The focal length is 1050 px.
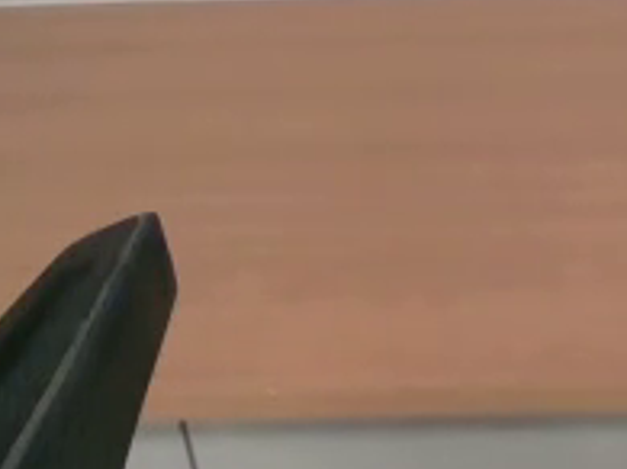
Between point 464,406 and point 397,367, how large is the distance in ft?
0.127

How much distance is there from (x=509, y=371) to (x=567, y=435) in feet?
0.128

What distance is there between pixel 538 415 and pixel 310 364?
0.108 m

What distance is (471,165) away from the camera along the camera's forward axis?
644 millimetres

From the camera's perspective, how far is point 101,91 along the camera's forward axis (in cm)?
80.2

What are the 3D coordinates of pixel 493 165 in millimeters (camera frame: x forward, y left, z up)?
(641, -112, 43)

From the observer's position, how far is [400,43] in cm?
83.7

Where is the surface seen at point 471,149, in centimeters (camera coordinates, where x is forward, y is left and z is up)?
(66.1, -10.1, 5.4)

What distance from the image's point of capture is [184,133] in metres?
0.727

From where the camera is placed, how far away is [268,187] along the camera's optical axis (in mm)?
646

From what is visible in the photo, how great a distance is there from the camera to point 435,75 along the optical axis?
2.531 feet

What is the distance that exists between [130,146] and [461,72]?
0.792 feet

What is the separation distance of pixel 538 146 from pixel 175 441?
30.6cm

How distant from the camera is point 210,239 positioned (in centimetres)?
60.0

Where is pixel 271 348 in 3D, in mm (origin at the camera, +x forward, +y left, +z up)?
(504, 18, -54)

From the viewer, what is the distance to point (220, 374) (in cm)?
49.4

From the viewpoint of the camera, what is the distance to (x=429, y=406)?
0.460m
